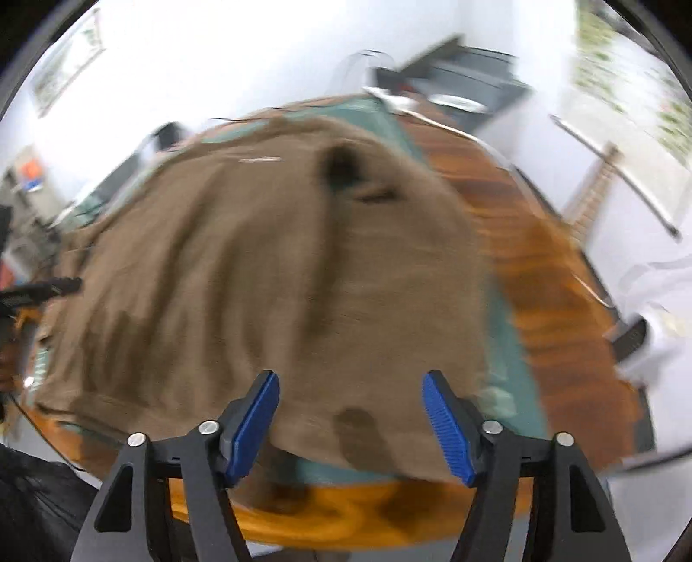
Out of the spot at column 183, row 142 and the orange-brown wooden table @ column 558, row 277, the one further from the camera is the spot at column 183, row 142.
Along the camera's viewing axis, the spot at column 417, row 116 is 44 cm out.
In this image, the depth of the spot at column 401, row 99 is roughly 47 cm.
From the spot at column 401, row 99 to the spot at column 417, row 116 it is 8 cm.
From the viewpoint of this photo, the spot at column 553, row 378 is 15 cm away.
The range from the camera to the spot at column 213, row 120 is 154 cm.
